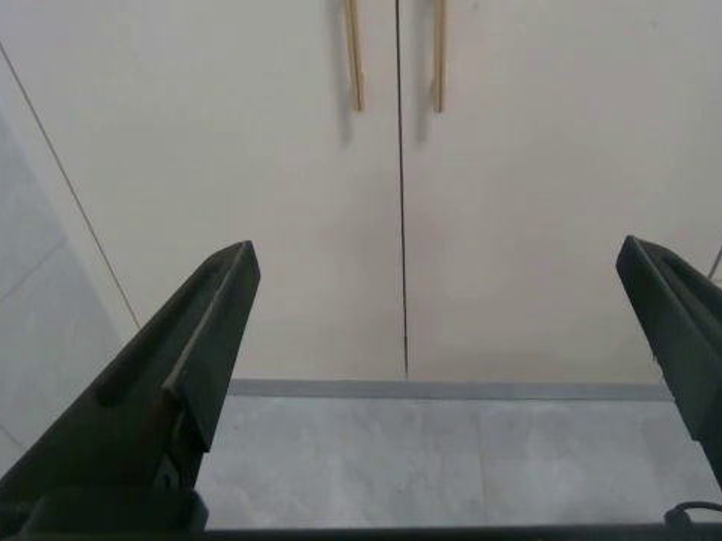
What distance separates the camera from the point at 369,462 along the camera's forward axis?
0.831 meters

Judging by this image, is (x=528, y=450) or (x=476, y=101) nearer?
(x=476, y=101)

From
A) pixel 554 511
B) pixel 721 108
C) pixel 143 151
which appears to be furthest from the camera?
pixel 554 511

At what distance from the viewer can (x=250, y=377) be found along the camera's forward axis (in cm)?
81.0

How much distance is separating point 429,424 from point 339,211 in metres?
0.471

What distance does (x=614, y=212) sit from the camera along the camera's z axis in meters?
0.563

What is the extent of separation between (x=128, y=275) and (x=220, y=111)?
0.938 ft

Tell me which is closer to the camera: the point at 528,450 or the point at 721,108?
the point at 721,108

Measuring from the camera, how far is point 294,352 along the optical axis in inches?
29.87

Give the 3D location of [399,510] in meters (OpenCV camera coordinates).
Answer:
(0.062, 0.381, 0.767)

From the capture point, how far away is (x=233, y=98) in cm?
52.7

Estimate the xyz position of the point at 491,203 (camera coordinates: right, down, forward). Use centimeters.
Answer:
(15.5, -7.9, 57.3)

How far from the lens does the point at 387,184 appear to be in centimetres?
56.8

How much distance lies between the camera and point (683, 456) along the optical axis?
78.2 centimetres

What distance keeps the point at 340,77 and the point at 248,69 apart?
0.303 ft

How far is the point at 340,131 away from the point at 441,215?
0.155 m

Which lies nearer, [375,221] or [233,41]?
[233,41]

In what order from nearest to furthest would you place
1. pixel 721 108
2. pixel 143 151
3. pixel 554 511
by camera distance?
1. pixel 721 108
2. pixel 143 151
3. pixel 554 511

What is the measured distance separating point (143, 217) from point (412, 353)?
0.413m

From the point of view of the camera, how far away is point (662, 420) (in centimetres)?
83.3

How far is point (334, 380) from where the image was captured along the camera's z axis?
85.9 cm

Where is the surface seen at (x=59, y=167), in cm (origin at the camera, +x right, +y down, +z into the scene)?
(-34.9, -12.0, 60.2)

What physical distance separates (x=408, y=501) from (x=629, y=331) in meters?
0.434
